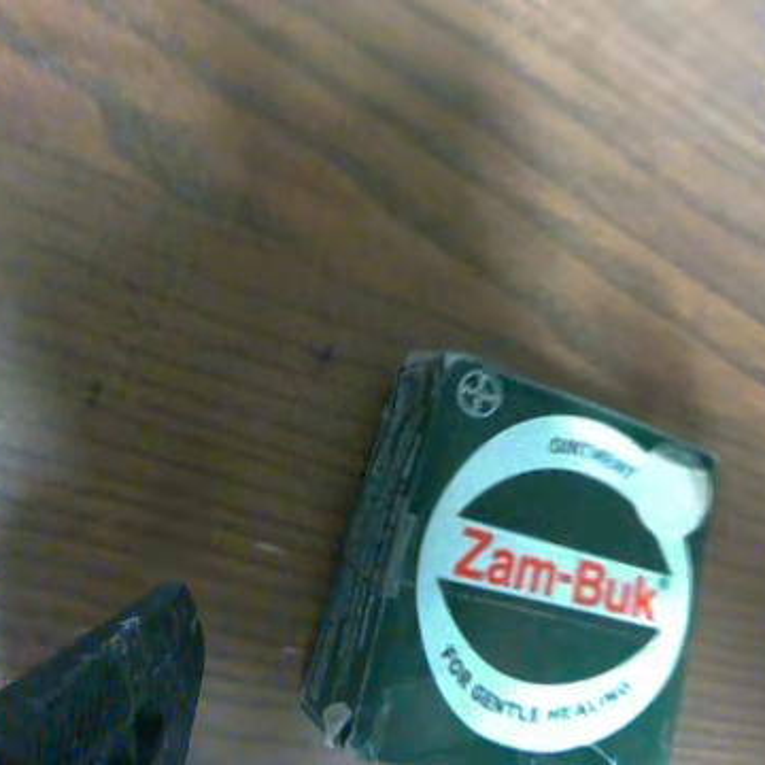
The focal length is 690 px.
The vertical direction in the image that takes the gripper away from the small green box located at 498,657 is up.
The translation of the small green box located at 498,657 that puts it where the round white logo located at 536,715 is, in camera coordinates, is 0.6 centimetres right, 1.0 centimetres down and 0.2 centimetres forward.
